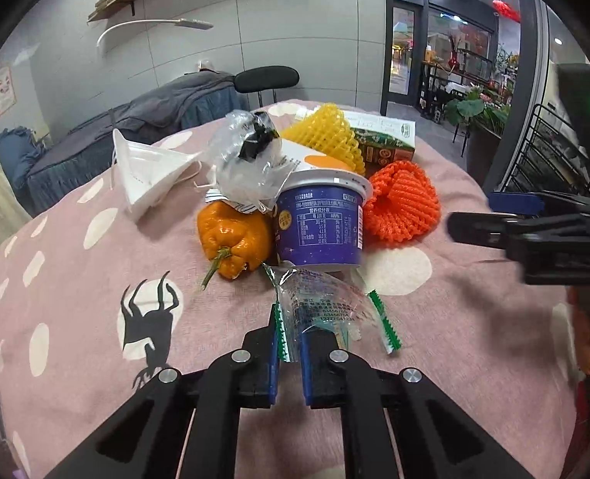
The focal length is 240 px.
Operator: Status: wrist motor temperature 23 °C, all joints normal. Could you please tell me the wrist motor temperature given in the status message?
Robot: The wrist motor temperature is 23 °C.
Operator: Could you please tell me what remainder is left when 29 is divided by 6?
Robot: The remainder is 5, since 6 times 4 is 24.
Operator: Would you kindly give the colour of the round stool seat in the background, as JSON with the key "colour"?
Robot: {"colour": "black"}
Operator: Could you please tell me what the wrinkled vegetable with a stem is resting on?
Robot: A pink spotted cloth
Operator: I need to know if the orange pepper @ (x=232, y=239) is closer than 30 centimetres to the camera. Write 1 for yes and 0 for no.
Robot: 1
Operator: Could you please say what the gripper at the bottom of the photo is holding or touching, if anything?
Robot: A clear plastic wrapper with green edges
